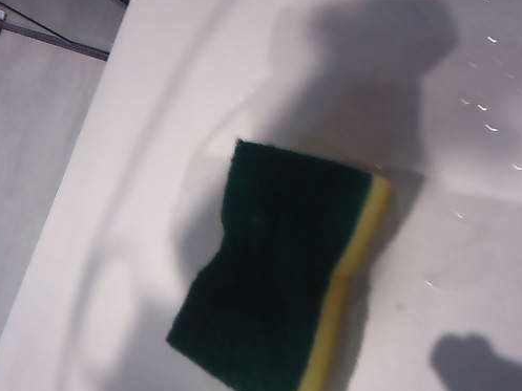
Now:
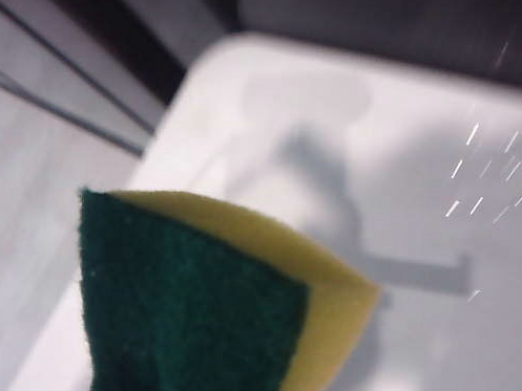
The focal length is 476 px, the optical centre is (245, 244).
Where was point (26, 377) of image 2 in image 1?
[43, 262]
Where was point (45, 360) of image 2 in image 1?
[58, 240]
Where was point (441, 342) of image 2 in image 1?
[507, 101]
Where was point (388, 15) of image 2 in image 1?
out of view
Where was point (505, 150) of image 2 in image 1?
out of view
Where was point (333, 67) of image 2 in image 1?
out of view
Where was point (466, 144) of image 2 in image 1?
out of view
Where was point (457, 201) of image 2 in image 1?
out of view
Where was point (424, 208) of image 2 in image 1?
out of view
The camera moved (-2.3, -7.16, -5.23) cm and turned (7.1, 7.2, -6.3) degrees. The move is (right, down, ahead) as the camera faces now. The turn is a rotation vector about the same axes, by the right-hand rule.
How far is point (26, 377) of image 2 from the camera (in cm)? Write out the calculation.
Same point in image 1: (43, 262)
Lens distortion: small
Without the rotation = (43, 262) rotated by (-7.1, -7.2, 6.3) degrees = (-39, 297)
Disparity in y = 297 - 377 = -80 px
Pixels from centre = 297 - 244 = 53 px
Depth = (focal length × move down - pixels from centre × move ahead) / disparity = (476 × (-7.16) - 53 × (-5.23)) / (-80) = (-3408.16 - (-277.19)) / (-80) = -3130.97 / (-80) = 39.1 cm
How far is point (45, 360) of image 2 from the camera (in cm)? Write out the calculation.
Same point in image 1: (58, 240)
Lens distortion: small
Without the rotation = (58, 240) rotated by (-7.1, -7.2, 6.3) degrees = (-18, 275)
Disparity in y = 275 - 360 = -85 px
Pixels from centre = 275 - 244 = 31 px
Depth = (focal length × move down - pixels from centre × move ahead) / disparity = (476 × (-7.16) - 31 × (-5.23)) / (-85) = (-3408.16 - (-162.13)) / (-85) = -3246.03 / (-85) = 38.2 cm
